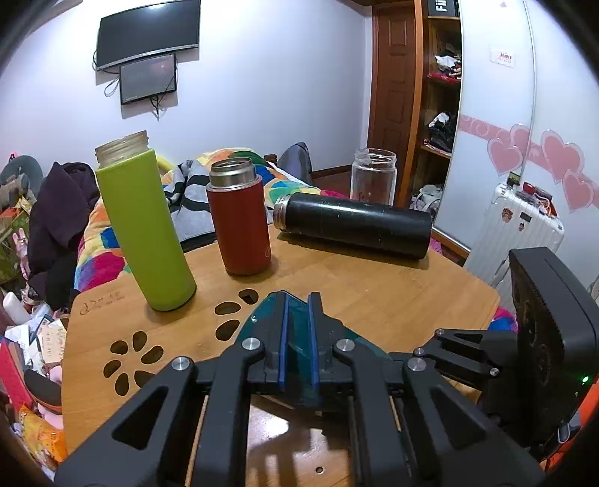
Q: If a lamp at the camera lit two equally pale objects, which would get less light, the black flask at (352,224) or the green bottle at (144,232)?
A: the black flask
Q: True or false: from the camera, it is false that the black flask at (352,224) is right of the red flask at (239,224)?
A: false
Q: If someone meant to list the black flask at (352,224) and the red flask at (239,224) from left to right but mistakenly went right to left, which would they name first, the red flask at (239,224) or the black flask at (352,224)?
A: the black flask
Q: Suppose the lens is sharp at the distance of the black flask at (352,224). Is the green bottle at (144,232) blurry from being behind the focus or in front of the focus?
A: in front of the focus
